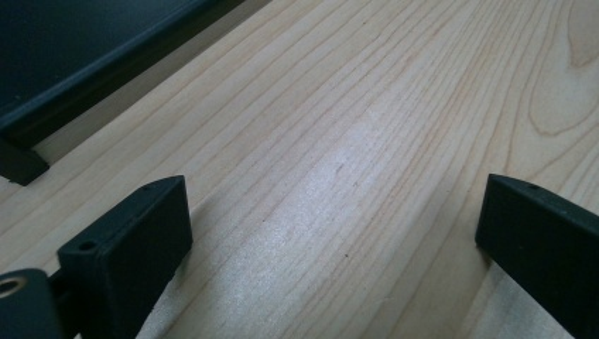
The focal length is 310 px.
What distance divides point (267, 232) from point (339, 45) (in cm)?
10.7

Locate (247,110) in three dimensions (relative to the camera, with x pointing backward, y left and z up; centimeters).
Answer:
(-14.3, 2.4, 2.7)

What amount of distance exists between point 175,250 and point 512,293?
10.7 centimetres

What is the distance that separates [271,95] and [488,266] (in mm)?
114

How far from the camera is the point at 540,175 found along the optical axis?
13.0cm

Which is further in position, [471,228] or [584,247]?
[471,228]

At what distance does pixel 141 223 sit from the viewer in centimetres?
6.7

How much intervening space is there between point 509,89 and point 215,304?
166mm

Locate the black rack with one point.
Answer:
(85, 64)

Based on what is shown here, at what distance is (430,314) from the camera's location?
107mm

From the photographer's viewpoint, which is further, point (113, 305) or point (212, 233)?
point (212, 233)

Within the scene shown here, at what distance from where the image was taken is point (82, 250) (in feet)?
0.187

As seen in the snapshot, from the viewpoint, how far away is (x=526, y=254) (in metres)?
0.078

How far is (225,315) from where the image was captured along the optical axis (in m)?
0.108

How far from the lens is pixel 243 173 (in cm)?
13.3

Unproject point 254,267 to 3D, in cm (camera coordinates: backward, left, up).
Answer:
(-11.8, 1.7, -3.8)

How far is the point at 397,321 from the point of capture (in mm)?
106

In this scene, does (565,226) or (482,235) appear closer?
(565,226)
